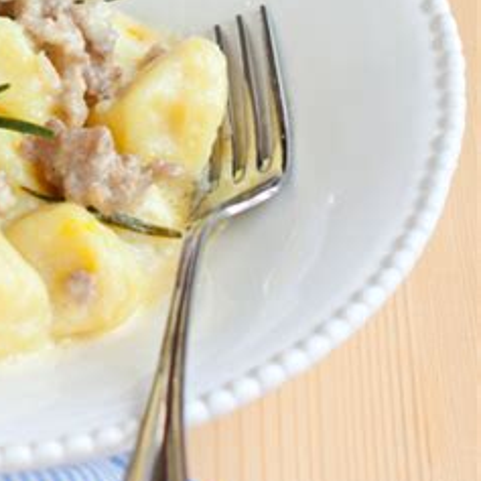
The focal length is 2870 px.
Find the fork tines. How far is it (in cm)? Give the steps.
Pixel: (254, 96)
Edge pixels: (246, 17), (260, 173)
Span in pixels = sqrt((260 - 246)^2 + (173 - 17)^2) = 157 px
Physical span ≈ 3.8 cm
Depth = focal length * physical span / span in pixels = 2870 * 3.8 / 157 = 69.5 cm
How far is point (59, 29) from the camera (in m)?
0.68
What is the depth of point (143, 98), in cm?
67.5
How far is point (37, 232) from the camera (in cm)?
64.5
